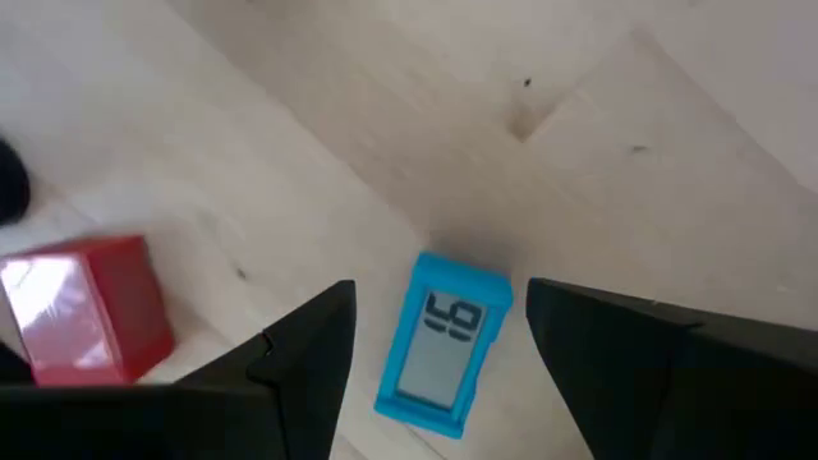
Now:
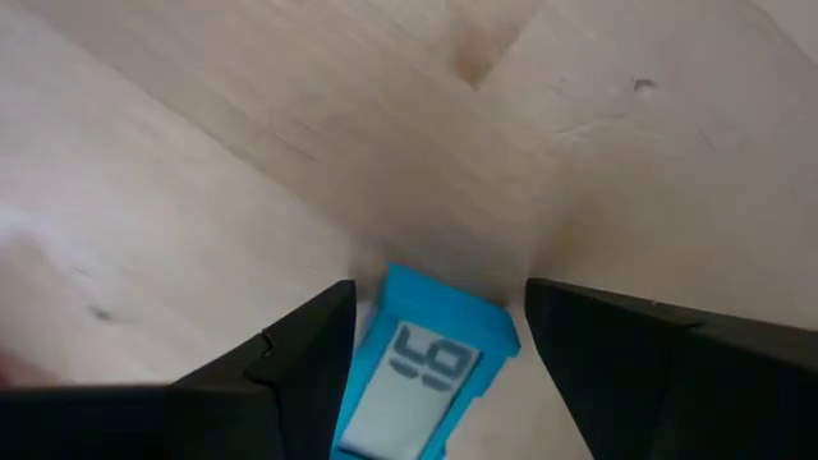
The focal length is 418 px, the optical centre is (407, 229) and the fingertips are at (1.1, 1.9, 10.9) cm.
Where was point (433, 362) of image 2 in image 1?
[455, 318]
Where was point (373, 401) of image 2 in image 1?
[417, 354]
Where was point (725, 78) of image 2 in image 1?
[697, 150]
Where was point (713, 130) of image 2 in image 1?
[688, 184]
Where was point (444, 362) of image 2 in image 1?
[462, 317]
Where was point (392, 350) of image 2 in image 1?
[425, 312]
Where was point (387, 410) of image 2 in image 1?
[428, 360]
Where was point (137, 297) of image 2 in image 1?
[267, 263]
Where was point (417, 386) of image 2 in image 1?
[446, 338]
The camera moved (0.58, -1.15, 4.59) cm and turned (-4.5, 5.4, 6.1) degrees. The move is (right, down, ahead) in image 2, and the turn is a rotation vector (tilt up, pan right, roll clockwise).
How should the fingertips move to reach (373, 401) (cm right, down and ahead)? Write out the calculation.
In image 1: (417, 354)
Lens distortion: small
Without the rotation = (417, 354) rotated by (4.5, -5.4, -6.1) degrees = (389, 319)
Shift in y = 319 - 401 = -82 px
Pixels from centre = 319 - 229 = 90 px
Depth = (focal length * move down - pixels from centre * move ahead) / shift = (418 * (-1.15) - 90 * 4.59) / (-82) = (-480.7 - 413.1) / (-82) = -893.8 / (-82) = 10.9 cm
Right of the camera = (x - centre x) * depth / focal length = (373 - 407) * 10.9 / 418 = -0.9 cm
Down from the camera = (y - centre y) * depth / focal length = (401 - 229) * 10.9 / 418 = 4.5 cm
From the fingertips = (right, down, depth) - fingertips = (-0.9, 4.5, 10.9) - (1.1, 1.9, 10.9) = (-2.0, 2.6, 0.0) cm
Would the fingertips close on that exact spot? no
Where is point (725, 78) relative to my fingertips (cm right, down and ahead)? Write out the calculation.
In image 1: (697, 150)
Lens distortion: small
Without the rotation = (697, 150) rotated by (4.5, -5.4, -6.1) degrees = (636, 94)
Shift in x = 636 - 725 = -89 px
Pixels from centre = 636 - 407 = 229 px
Depth = (focal length * move right - pixels from centre * move ahead) / shift = (418 * 0.58 - 229 * 4.59) / (-89) = (242.44 - 1051.11) / (-89) = -808.67 / (-89) = 9.1 cm
Right of the camera = (x - centre x) * depth / focal length = (725 - 407) * 9.1 / 418 = 6.9 cm
Down from the camera = (y - centre y) * depth / focal length = (78 - 229) * 9.1 / 418 = -3.3 cm
From the fingertips = (right, down, depth) - fingertips = (6.9, -3.3, 9.1) - (1.1, 1.9, 10.9) = (5.8, -5.2, -1.8) cm
Would the fingertips close on that exact spot? no
